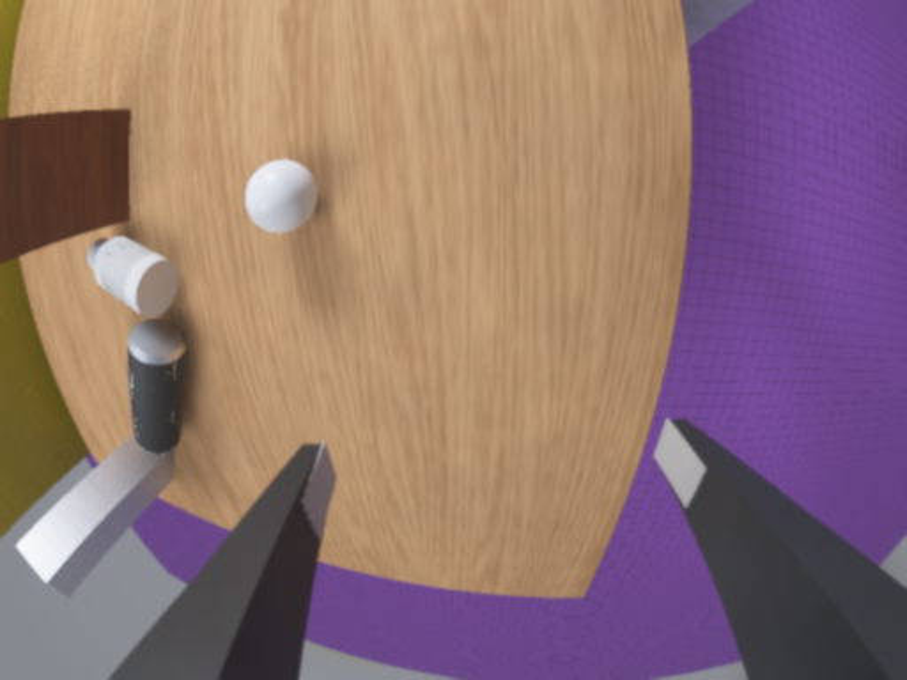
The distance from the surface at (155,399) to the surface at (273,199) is 21cm.
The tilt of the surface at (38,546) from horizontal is 90°.
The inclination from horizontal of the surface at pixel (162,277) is 90°.
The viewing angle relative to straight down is 26°.
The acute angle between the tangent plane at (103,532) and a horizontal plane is 90°.
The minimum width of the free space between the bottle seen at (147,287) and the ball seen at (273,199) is 10cm.
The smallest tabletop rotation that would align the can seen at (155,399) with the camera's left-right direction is 59°.
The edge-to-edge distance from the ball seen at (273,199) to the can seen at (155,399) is 14cm.
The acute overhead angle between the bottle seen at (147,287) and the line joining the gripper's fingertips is 23°.
